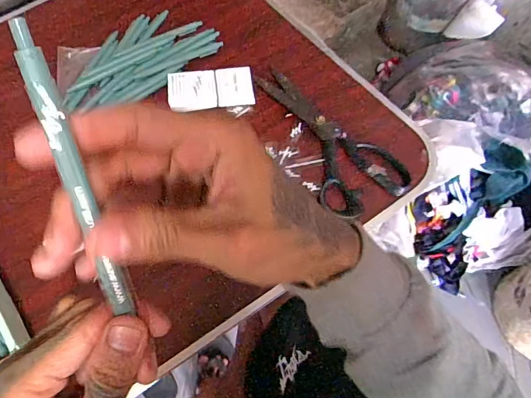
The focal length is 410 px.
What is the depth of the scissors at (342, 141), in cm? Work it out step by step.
Opposite edges: (254, 79), (407, 192)
Real span across the line of sight: about 24.1 cm
Span in the image = sqrt((407 - 254)^2 + (192 - 79)^2) = 190 px
Distance from the camera = focal length * real span / span in the image = 410 * 24.1 / 190 = 52.0 cm
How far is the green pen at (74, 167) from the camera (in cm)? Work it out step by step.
Opposite edges: (16, 18), (125, 314)
Real span across the line of sight: about 13.1 cm
Span in the image = sqrt((125 - 16)^2 + (314 - 18)^2) = 315 px
Distance from the camera = focal length * real span / span in the image = 410 * 13.1 / 315 = 17.1 cm
